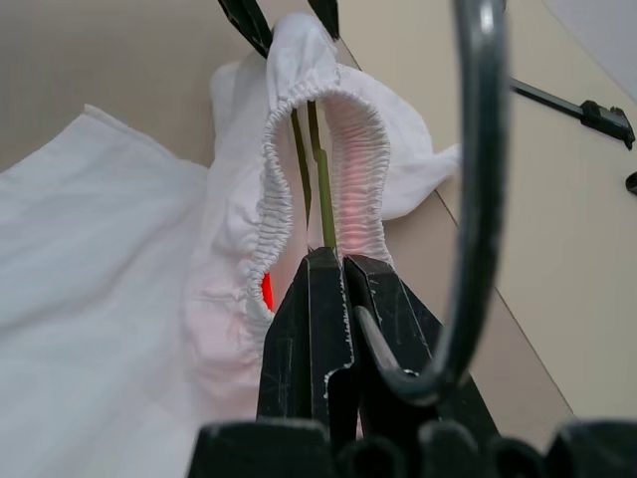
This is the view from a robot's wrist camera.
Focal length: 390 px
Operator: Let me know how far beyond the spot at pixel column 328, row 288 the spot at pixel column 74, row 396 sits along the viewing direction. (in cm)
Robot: About 12.7cm.
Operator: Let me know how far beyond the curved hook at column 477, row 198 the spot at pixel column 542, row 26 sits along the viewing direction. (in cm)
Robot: About 51.3cm.
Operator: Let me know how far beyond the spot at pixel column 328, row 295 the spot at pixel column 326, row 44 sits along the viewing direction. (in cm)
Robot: About 7.0cm.
